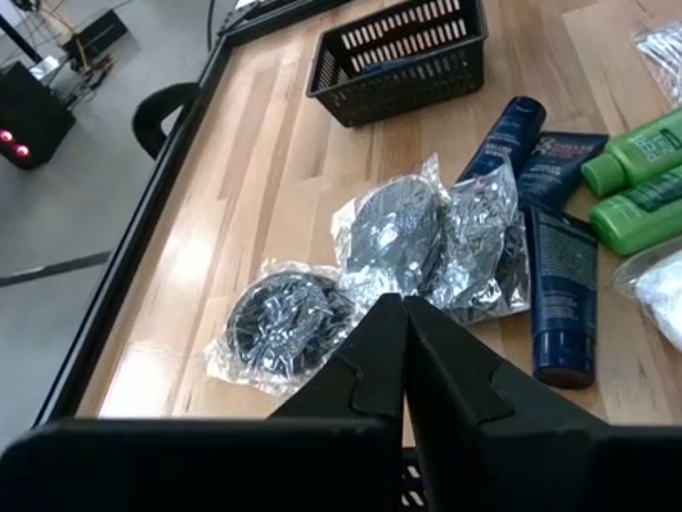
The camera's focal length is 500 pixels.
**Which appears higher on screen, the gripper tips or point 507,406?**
the gripper tips

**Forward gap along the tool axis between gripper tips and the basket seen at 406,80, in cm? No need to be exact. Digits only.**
33

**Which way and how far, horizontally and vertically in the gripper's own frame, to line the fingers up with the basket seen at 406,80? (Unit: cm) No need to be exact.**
right by 3, then up by 4

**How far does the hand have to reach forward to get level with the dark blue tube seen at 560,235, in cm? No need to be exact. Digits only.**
16

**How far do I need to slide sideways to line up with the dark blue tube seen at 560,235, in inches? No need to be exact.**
right by 4

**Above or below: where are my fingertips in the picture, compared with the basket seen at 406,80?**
below

